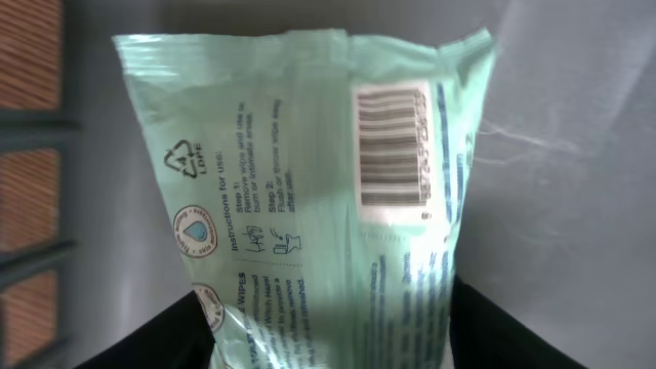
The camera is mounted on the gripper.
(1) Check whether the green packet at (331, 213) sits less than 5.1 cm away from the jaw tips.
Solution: yes
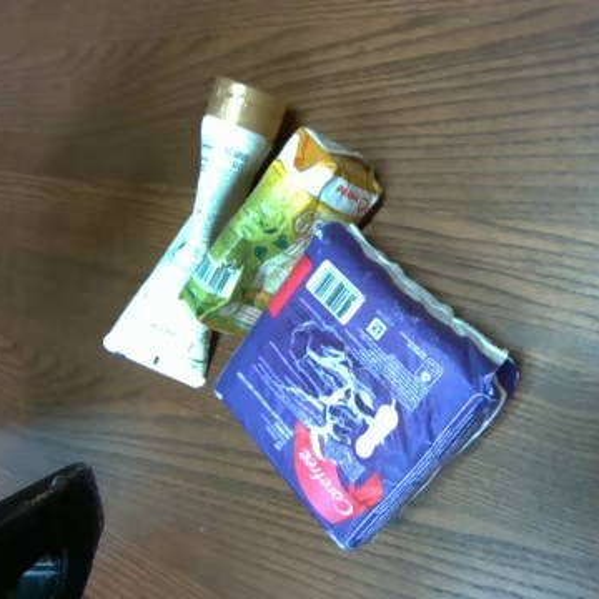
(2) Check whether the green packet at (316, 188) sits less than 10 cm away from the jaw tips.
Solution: no
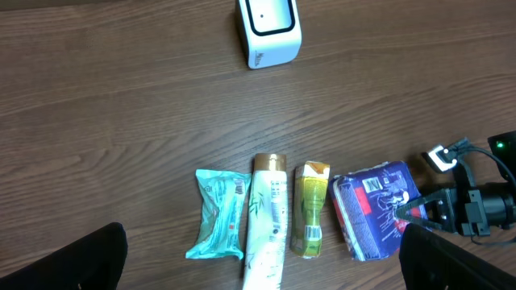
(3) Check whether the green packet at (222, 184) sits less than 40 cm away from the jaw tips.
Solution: yes
